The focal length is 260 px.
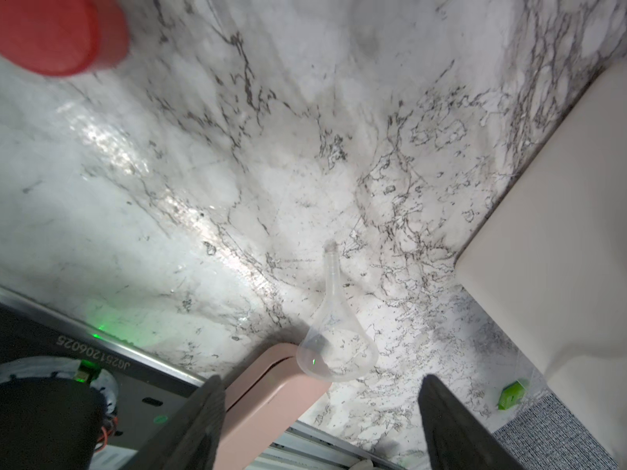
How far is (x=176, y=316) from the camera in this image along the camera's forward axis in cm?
17.8

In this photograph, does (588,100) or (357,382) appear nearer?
(588,100)

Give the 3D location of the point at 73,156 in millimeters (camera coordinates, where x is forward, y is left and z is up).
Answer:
(120, 106, 33)

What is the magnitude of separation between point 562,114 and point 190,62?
25.5 centimetres

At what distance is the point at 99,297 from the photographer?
0.511 feet

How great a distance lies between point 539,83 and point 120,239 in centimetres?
27.7

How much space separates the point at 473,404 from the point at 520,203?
0.451 meters

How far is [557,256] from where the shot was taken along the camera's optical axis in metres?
0.170

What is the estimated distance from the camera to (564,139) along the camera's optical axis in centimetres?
18.8

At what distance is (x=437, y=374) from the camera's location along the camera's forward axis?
0.359 meters

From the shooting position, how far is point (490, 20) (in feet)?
0.480

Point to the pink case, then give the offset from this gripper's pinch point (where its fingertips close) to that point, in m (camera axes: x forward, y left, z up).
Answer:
(271,398), offset (0.099, 0.032, -0.060)

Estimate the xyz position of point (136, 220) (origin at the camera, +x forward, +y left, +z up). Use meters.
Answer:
(0.141, 0.093, 0.007)

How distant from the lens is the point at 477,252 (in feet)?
0.724

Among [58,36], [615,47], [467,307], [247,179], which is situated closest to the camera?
[58,36]

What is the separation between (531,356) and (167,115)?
0.830ft

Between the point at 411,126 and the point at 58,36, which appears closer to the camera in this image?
the point at 58,36

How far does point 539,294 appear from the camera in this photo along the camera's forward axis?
0.172 metres

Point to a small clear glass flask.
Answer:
[334,346]
